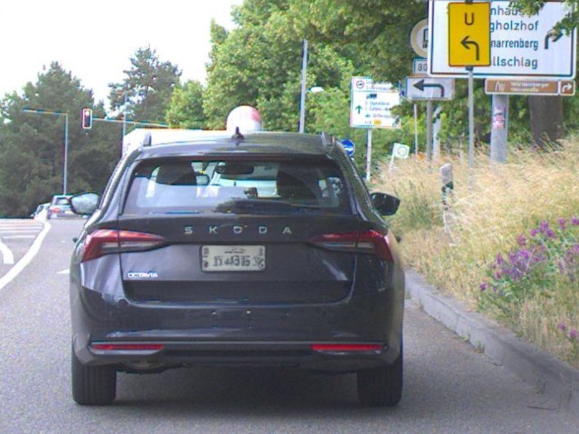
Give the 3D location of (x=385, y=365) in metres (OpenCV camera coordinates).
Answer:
(0.47, 0.72, 13.91)

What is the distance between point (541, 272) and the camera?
18.7m

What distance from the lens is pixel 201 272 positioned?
44.0 ft

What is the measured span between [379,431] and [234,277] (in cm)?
118

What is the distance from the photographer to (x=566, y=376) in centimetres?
1606

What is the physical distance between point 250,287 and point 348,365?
0.60m

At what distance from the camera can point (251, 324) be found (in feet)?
45.2

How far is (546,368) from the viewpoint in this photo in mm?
17052

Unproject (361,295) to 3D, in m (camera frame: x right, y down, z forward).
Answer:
(0.35, 0.38, 13.92)

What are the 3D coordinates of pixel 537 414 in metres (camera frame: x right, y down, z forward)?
(1.31, 1.04, 15.03)

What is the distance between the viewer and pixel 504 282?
21.5 m

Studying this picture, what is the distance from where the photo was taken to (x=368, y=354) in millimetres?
13820

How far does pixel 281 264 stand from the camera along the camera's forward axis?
13.9 m

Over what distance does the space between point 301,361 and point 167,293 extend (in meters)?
0.73

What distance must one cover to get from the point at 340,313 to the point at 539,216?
6.54 m

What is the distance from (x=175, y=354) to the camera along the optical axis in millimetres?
13781
